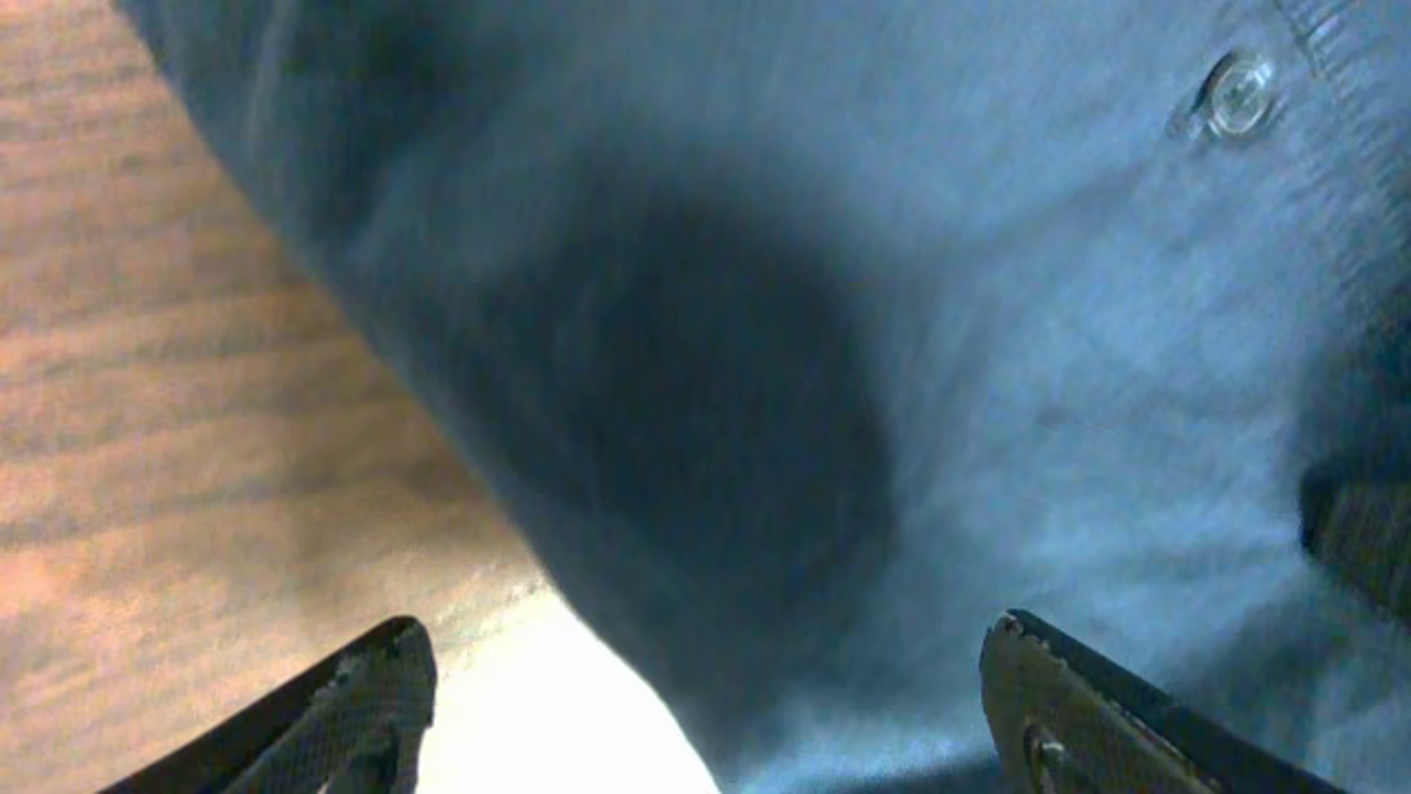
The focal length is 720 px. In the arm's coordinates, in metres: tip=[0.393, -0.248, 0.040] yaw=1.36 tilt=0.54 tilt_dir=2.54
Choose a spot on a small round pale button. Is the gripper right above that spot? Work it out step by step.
Small round pale button: at (1240, 93)
Spot straight below the gripper: (653, 579)
Error right in the picture: about 0.112 m
Error up in the picture: about 0.098 m
Picture right, in the arm's axes = (cos(yaw), sin(yaw)) = (cos(1.36), sin(1.36)) = (0.209, 0.978)
Picture up, in the arm's axes = (-sin(yaw), cos(yaw)) = (-0.978, 0.209)
Move = error right * picture right + error up * picture up = 0.112 * (0.209, 0.978) + 0.098 * (-0.978, 0.209) = (-0.072, 0.130) m
Goal = tip + move = (0.393, -0.248) + (-0.072, 0.130) = (0.321, -0.118) m
Length of the move = sqrt((-0.072)^2 + 0.130^2) = 0.149 m
Lined up (within 0.02 m)? 0.149 >= 0.02, so no
